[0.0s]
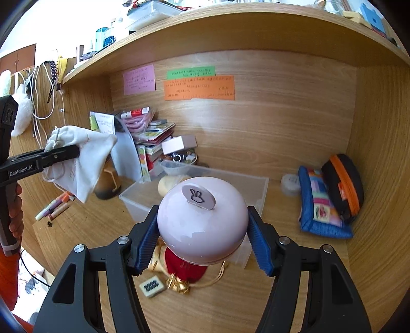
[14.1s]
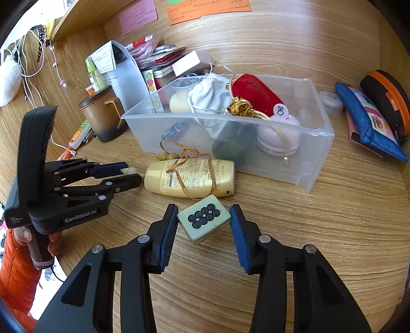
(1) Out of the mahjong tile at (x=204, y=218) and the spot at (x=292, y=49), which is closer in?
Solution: mahjong tile at (x=204, y=218)
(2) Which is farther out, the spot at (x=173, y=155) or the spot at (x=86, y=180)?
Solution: spot at (x=86, y=180)
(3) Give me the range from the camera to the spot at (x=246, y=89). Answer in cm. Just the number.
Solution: 16.9
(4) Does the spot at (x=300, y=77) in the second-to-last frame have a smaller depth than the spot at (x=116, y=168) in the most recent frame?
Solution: No.
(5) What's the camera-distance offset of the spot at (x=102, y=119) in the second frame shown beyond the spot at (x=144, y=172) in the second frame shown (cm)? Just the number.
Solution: 5.7
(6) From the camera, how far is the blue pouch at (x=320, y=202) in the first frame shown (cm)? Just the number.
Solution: 23.6
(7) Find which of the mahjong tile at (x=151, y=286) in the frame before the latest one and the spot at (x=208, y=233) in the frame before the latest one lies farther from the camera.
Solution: mahjong tile at (x=151, y=286) in the frame before the latest one
